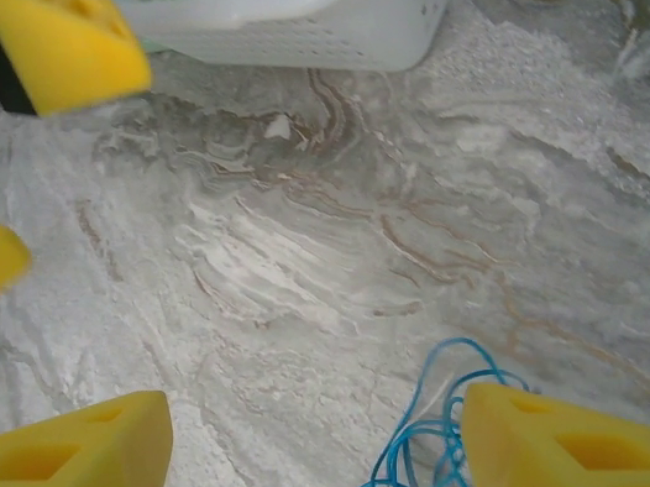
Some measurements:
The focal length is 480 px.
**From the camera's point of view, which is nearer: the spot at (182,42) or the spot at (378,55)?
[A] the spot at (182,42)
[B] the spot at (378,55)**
B

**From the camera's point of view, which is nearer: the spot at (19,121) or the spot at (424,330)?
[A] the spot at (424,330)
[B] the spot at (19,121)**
A

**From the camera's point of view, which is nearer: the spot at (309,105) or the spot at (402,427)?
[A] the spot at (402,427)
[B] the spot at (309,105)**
A

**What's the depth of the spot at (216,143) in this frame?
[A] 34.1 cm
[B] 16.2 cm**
A

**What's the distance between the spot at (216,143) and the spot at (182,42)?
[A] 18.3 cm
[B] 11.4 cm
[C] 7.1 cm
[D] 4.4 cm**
C

